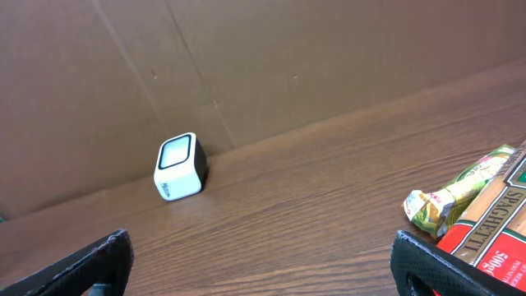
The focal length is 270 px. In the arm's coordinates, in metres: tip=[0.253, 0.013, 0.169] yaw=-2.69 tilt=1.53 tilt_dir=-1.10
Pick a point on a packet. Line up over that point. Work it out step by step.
Packet: at (433, 209)
Spot straight below the gripper: below the image
Offset right in the image ≈ 0.120 m
Offset up in the image ≈ 0.128 m
Image right, in the arm's axes = (cos(yaw), sin(yaw)) = (cos(-2.69), sin(-2.69)) = (-0.900, -0.436)
Image up, in the arm's axes = (-sin(yaw), cos(yaw)) = (0.436, -0.900)
Move = offset right × image right + offset up × image up = 0.120 × (-0.900, -0.436) + 0.128 × (0.436, -0.900) = (-0.052, -0.168) m
New position = tip + move = (0.253, 0.013) + (-0.052, -0.168) = (0.201, -0.155) m
Length of the move = √((-0.052)² + (-0.168)²) = 0.176 m
Lined up before the move (within 0.02 m)? 0.176 ≥ 0.02, so no
